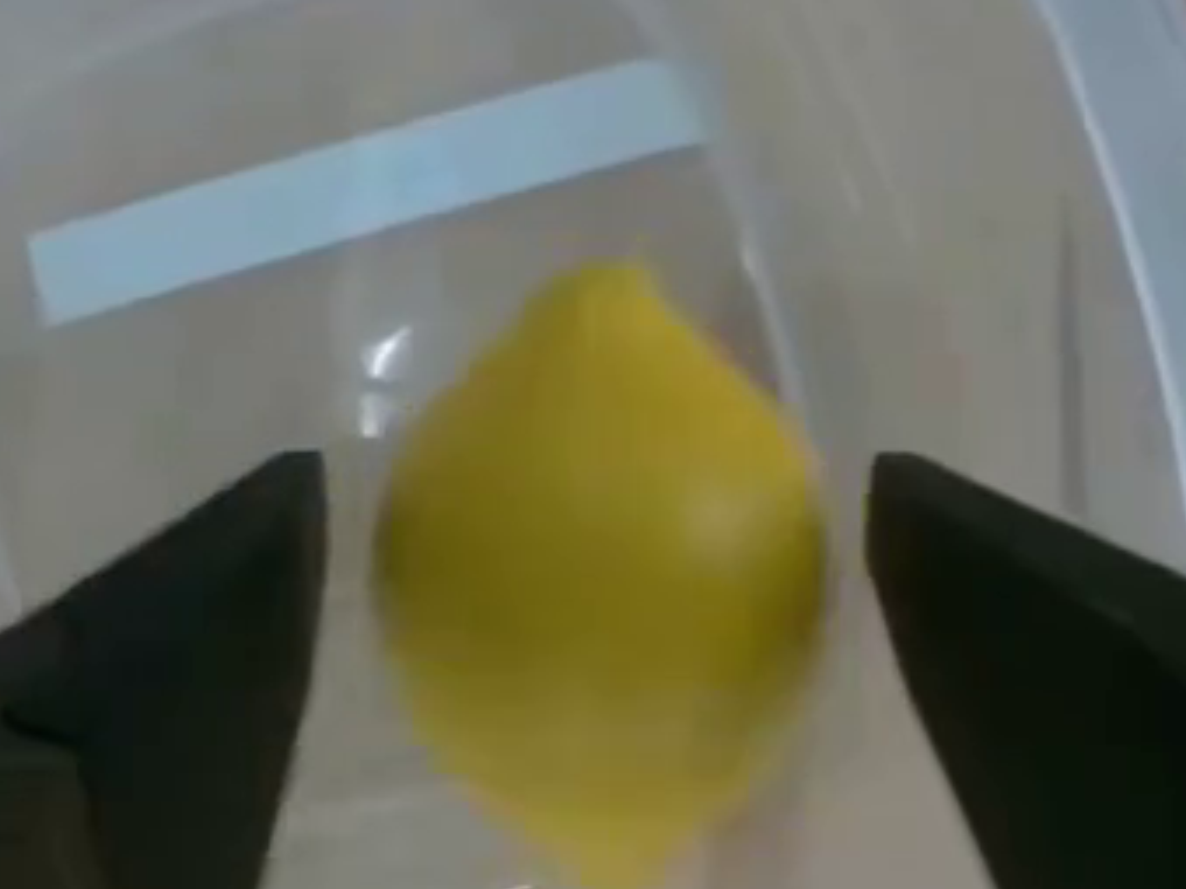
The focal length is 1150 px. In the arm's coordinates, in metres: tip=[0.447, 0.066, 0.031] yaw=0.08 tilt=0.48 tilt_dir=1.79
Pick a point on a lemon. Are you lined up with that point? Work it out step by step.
Lemon: at (603, 568)
Spot straight below the gripper: (627, 504)
Error right in the picture ≈ -0.002 m
Error up in the picture ≈ -0.005 m
Picture right, in the arm's axes = (cos(yaw), sin(yaw)) = (cos(0.08), sin(0.08)) = (0.997, 0.080)
Picture up, in the arm's axes = (-sin(yaw), cos(yaw)) = (-0.080, 0.997)
Move = error right × picture right + error up × picture up = -0.002 × (0.997, 0.080) + (-0.005) × (-0.080, 0.997) = (-0.002, -0.005) m
Target = tip + move = (0.447, 0.066) + (-0.002, -0.005) = (0.445, 0.061) m
Distance to move = √((-0.002)² + (-0.005)²) = 0.005 m
Lined up (within 0.02 m)? 0.005 < 0.02, so yes
